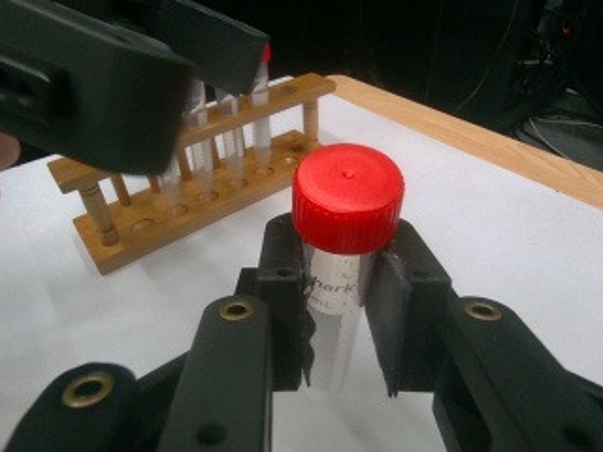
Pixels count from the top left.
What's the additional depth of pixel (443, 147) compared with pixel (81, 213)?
Something like 6.3 centimeters.
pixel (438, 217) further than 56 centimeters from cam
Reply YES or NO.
NO
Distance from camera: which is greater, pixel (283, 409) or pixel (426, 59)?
My answer is pixel (426, 59).
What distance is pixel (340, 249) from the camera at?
6.9 centimeters.
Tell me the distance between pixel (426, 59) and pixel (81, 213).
Estimated: 140.2 centimeters.
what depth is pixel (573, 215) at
Maybe 34.2 centimeters.
